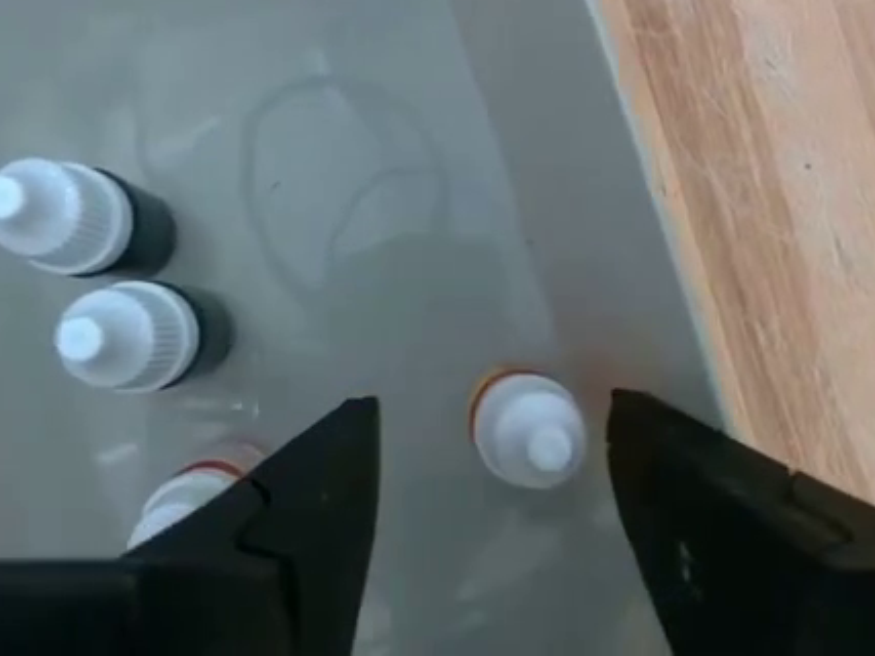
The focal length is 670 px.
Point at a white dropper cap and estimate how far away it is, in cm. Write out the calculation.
Position in the image: (50, 203)
Edges: (42, 267), (63, 163)
Size in the image = sqrt((63 - 42)**2 + (267 - 163)**2) = 106 px
Real size ~ 1.6 cm
Depth = focal length * real size / size in the image = 670 * 1.6 / 106 = 10.1 cm
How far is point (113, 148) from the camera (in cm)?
12.9
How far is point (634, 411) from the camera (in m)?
0.097
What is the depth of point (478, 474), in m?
0.135
